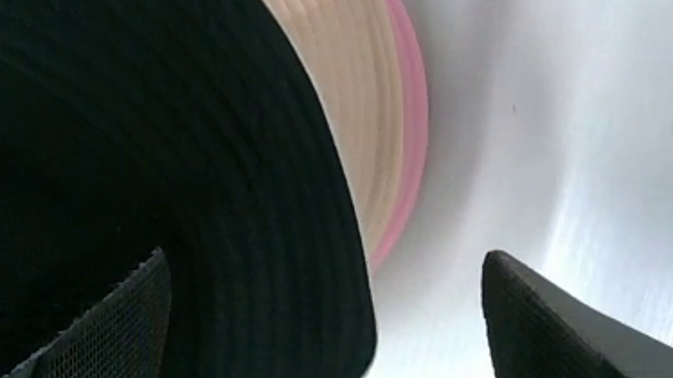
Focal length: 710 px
To drop the black brim seen at <20, 67> out of the shot soonest, which way should the camera pan, left or right?
Answer:
right
Scanning sideways across the image, starting from which edge, right or left, would the black brim seen at <20, 67> turn up sooner?
Answer:
left
